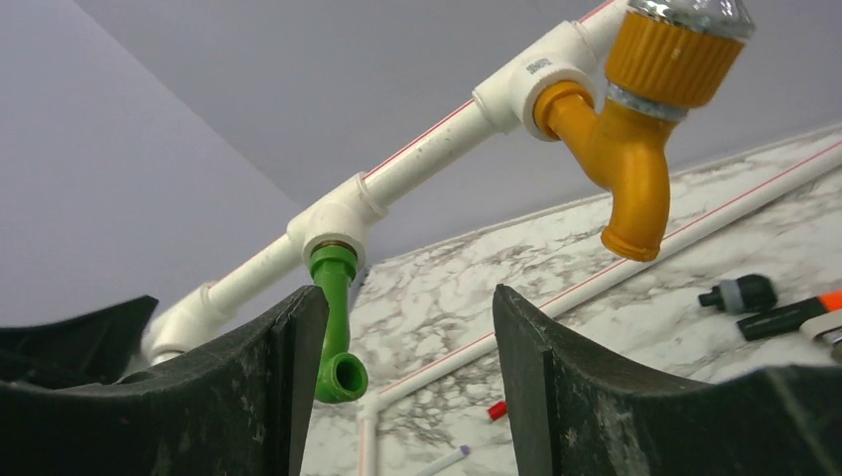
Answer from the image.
Question: remaining TCP advance to the black fitting at pixel 740,295? Answer in a sentence.
Answer: Counting only the direction the gripper points, the black fitting at pixel 740,295 is ahead of the jaw tips by 158 millimetres.

Question: Distance from the end of the fingers to the orange faucet at pixel 631,149, please. Answer in a sentence.
Answer: The gap between the jaw tips and the orange faucet at pixel 631,149 is about 92 millimetres.

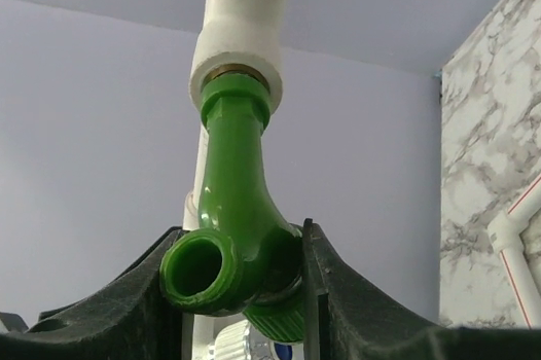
Question: Distance from the end of the fingers to the green faucet at pixel 231,189, please. Answer in a sentence.
Answer: The gap between the jaw tips and the green faucet at pixel 231,189 is about 23 millimetres.

